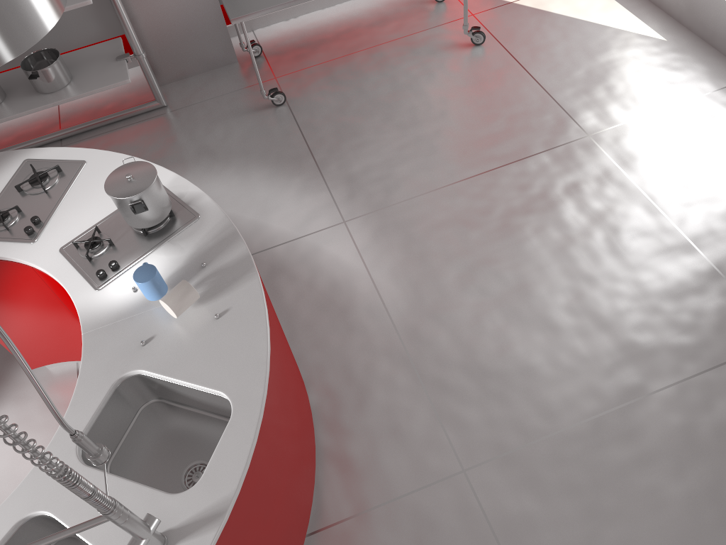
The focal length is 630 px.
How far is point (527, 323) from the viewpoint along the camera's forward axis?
2.90 metres

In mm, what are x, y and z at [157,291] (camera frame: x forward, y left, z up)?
(2066, 674, -62)

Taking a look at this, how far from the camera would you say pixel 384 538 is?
240 cm

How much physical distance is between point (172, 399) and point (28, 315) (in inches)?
40.8

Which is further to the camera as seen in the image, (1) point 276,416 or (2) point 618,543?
(2) point 618,543

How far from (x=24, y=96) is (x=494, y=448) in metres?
3.43

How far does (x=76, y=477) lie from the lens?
1.25 metres

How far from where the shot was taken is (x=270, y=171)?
12.4 feet

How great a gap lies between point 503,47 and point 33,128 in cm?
327

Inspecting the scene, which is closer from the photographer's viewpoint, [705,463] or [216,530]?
[216,530]

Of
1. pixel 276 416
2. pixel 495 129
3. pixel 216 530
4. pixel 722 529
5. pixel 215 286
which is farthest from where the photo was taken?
pixel 495 129

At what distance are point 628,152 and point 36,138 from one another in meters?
3.71

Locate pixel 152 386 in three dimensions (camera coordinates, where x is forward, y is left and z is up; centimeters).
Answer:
(203, 68, -37)

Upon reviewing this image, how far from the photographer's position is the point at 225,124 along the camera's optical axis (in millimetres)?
4109

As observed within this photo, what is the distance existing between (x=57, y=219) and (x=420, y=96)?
7.93 feet

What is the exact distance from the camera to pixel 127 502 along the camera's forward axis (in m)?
1.70

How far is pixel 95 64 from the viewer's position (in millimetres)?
3985

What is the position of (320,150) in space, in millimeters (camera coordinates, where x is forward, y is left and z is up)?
(3835, 262, 746)

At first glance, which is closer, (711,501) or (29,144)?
(711,501)

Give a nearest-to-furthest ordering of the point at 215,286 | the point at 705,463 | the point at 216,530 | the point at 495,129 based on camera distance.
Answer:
1. the point at 216,530
2. the point at 215,286
3. the point at 705,463
4. the point at 495,129

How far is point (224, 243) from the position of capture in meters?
2.24

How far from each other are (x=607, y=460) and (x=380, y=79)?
9.15 feet

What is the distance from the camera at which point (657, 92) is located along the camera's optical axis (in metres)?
3.77
